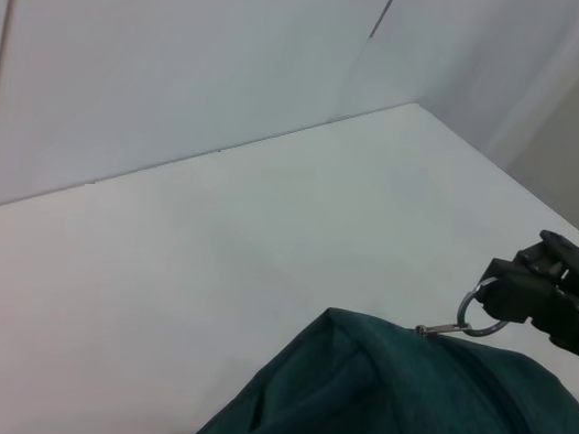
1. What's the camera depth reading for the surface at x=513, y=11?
86.8 cm
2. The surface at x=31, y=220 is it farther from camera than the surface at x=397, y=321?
no
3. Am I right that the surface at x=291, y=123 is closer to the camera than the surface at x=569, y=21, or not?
yes
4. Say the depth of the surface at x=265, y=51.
53.2 cm
